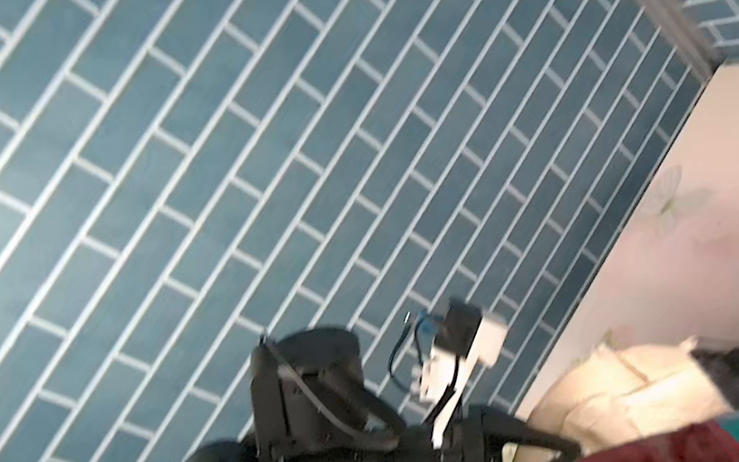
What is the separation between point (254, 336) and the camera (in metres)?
0.727

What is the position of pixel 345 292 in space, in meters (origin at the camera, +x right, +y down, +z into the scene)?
(-0.023, 0.074, 0.742)

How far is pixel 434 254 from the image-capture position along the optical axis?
2.497ft

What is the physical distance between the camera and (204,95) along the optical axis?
67.4cm

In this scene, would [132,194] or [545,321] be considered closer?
[132,194]

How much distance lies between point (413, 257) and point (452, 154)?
0.136m

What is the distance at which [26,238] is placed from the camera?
66.4cm

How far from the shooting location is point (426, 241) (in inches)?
29.78

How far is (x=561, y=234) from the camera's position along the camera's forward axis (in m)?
0.799

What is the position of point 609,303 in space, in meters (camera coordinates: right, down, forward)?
(0.325, 0.093, 0.706)

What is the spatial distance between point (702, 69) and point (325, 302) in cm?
64.9

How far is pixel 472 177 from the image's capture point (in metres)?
0.756

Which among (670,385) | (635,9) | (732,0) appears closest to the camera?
(670,385)

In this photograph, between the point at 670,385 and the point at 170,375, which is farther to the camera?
the point at 170,375

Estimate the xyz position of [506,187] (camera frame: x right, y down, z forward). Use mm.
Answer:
(194, -56, 768)

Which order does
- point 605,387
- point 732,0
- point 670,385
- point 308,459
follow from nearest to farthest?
point 670,385, point 605,387, point 308,459, point 732,0

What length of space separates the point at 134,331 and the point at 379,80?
37.6 cm

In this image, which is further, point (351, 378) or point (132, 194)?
point (132, 194)

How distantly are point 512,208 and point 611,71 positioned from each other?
0.244 metres

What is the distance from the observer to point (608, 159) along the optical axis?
0.798 meters

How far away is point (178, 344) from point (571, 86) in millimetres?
585

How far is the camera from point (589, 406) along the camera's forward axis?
372mm

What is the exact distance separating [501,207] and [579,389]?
0.423 m
